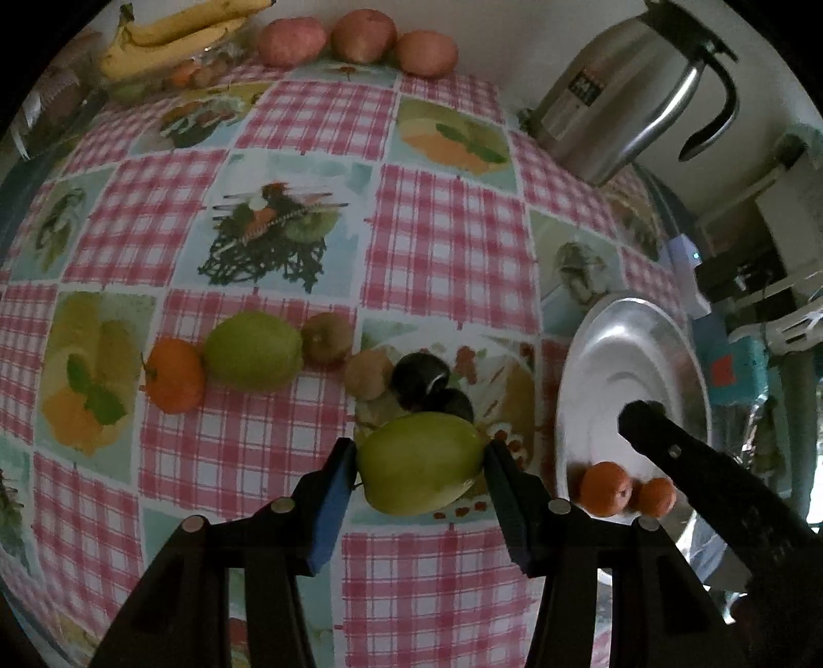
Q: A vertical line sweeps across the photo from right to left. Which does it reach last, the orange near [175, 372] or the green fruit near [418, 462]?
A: the orange
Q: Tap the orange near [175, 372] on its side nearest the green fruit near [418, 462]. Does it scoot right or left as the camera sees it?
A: left
